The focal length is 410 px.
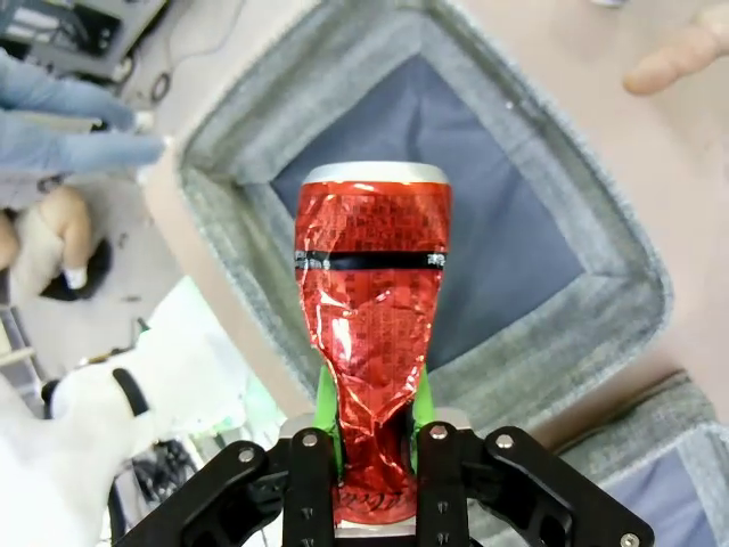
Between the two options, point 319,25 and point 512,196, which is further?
point 512,196

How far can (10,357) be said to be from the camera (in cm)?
194.3

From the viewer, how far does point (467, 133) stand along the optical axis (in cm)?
28.0

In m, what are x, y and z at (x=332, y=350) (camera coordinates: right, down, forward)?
(-0.008, 0.019, 0.122)

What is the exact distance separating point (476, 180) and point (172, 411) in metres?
0.41

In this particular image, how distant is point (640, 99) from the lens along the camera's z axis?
0.24 metres

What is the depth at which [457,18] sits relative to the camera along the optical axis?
20.9 cm

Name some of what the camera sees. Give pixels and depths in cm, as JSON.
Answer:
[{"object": "can", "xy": [370, 284], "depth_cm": 11.8}]

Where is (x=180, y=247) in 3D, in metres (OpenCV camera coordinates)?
(-0.180, -0.037, 0.392)

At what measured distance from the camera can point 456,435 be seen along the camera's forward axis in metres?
0.11

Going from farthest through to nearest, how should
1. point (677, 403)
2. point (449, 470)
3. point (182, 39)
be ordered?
1. point (182, 39)
2. point (677, 403)
3. point (449, 470)

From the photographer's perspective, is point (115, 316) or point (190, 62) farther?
point (115, 316)

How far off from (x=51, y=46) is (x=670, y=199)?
77.32 inches

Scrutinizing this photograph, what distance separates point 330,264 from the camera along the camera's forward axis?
11.9cm

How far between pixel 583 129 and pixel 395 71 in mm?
146

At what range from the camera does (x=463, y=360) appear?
302 millimetres

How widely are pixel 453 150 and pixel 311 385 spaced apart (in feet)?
0.62

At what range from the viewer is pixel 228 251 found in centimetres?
28.2
